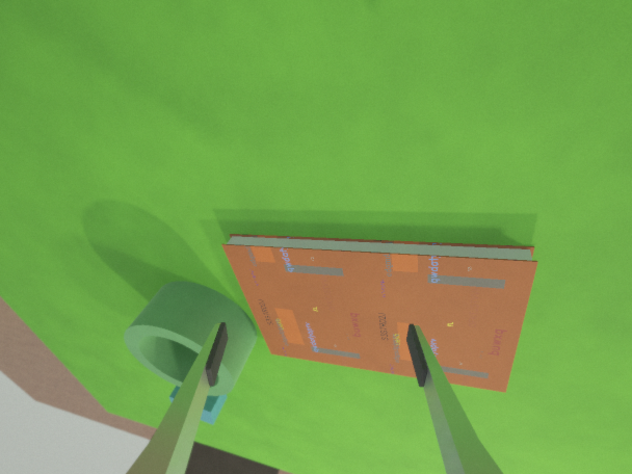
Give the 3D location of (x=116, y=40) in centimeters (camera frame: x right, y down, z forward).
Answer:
(-10.4, -10.3, 18.7)

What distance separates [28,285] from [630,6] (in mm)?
547

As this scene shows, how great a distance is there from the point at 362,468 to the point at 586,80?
19.93 inches

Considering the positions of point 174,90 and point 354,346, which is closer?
point 174,90

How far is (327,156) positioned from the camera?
19.4cm

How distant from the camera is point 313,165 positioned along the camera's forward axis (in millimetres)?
201

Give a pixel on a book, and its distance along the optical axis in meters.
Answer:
(385,294), 0.232 meters

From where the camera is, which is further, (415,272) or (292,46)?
(415,272)

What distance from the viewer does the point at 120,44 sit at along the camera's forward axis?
0.618 feet

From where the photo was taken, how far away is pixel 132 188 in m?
0.26

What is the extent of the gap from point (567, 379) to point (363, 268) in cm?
17.2

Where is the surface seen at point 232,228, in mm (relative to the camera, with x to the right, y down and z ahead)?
(-59, -6, 254)

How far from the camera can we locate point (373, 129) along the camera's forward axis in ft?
0.58

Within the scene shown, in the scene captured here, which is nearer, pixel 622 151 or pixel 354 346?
pixel 622 151

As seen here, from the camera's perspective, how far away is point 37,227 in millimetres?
330

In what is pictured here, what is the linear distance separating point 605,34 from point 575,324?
0.17m

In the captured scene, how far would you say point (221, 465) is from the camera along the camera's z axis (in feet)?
4.96

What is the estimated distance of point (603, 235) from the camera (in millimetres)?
176
